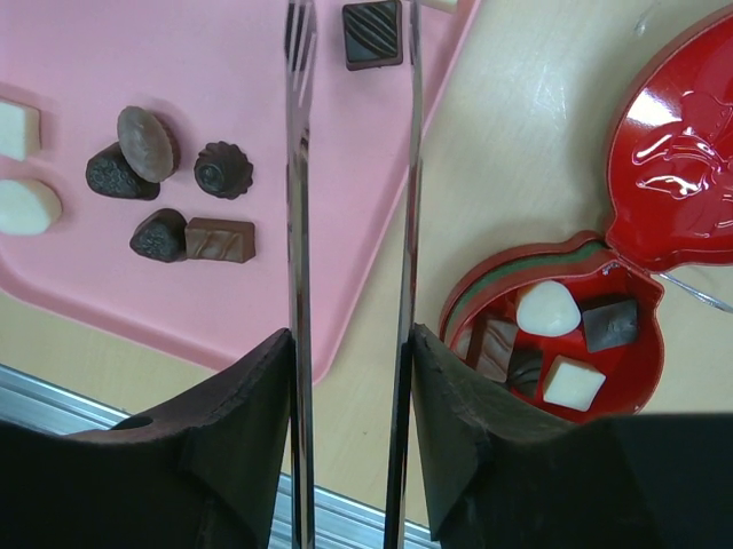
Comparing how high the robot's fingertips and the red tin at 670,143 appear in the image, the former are lower.
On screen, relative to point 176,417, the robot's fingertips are higher.
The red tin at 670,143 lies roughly 6.4 inches from the fingertips.
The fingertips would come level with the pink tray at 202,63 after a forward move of 5.4 inches.
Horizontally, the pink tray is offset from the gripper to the left.
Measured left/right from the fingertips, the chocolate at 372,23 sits 0.3 inches right.
